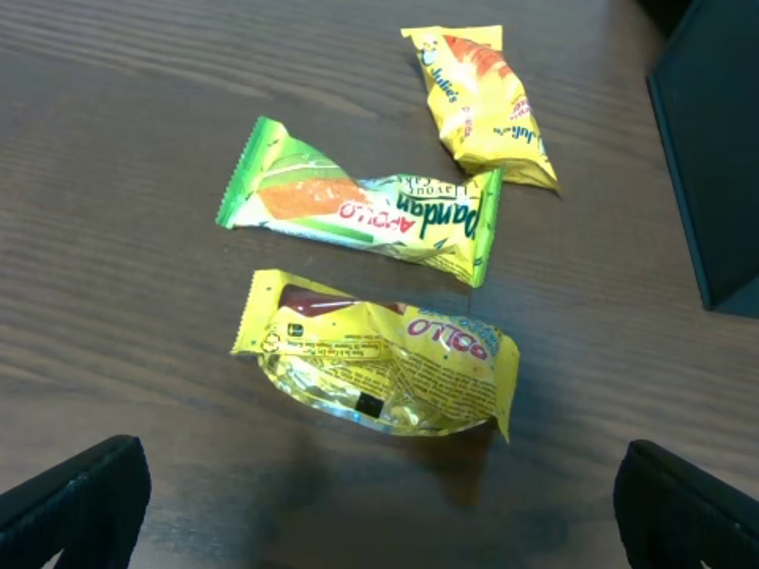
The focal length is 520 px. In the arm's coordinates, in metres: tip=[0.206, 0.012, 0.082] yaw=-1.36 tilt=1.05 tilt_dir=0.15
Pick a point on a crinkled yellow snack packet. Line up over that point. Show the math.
Crinkled yellow snack packet: at (489, 131)
Going straight down, the gripper lands at: (346, 538)
Gap right in the picture ≈ 0.062 m
Gap up in the picture ≈ 0.180 m
Picture right, in the arm's axes = (cos(yaw), sin(yaw)) = (cos(-1.36), sin(-1.36)) = (0.209, -0.978)
Picture up, in the arm's axes = (-sin(yaw), cos(yaw)) = (0.978, 0.209)
Move = gap right * picture right + gap up * picture up = 0.062 * (0.209, -0.978) + 0.180 * (0.978, 0.209) = (0.189, -0.023) m
Goal = tip + move = (0.206, 0.012) + (0.189, -0.023) = (0.395, -0.011) m
Distance to move = sqrt(0.189^2 + (-0.023)^2) = 0.190 m
Lined up to begin with (within 0.02 m)? 0.190 >= 0.02, so no
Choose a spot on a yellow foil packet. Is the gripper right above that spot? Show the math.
Yellow foil packet: at (404, 369)
Going straight down, the gripper lands at: (346, 538)
Gap right in the picture ≈ 0.016 m
Gap up in the picture ≈ 0.053 m
Picture right, in the arm's axes = (cos(yaw), sin(yaw)) = (cos(-1.36), sin(-1.36)) = (0.209, -0.978)
Picture up, in the arm's axes = (-sin(yaw), cos(yaw)) = (0.978, 0.209)
Move = gap right * picture right + gap up * picture up = 0.016 * (0.209, -0.978) + 0.053 * (0.978, 0.209) = (0.055, -0.005) m
Goal = tip + move = (0.206, 0.012) + (0.055, -0.005) = (0.261, 0.007) m
Distance to move = sqrt(0.055^2 + (-0.005)^2) = 0.055 m
Lined up (within 0.02 m)? 0.055 >= 0.02, so no
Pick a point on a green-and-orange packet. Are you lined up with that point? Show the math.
Green-and-orange packet: at (415, 218)
Going straight down, the gripper lands at: (346, 538)
Gap right in the picture ≈ 0.023 m
Gap up in the picture ≈ 0.123 m
Picture right, in the arm's axes = (cos(yaw), sin(yaw)) = (cos(-1.36), sin(-1.36)) = (0.209, -0.978)
Picture up, in the arm's axes = (-sin(yaw), cos(yaw)) = (0.978, 0.209)
Move = gap right * picture right + gap up * picture up = 0.023 * (0.209, -0.978) + 0.123 * (0.978, 0.209) = (0.125, 0.003) m
Goal = tip + move = (0.206, 0.012) + (0.125, 0.003) = (0.331, 0.015) m
Distance to move = sqrt(0.125^2 + 0.003^2) = 0.125 m
Lined up (within 0.02 m)? 0.125 >= 0.02, so no
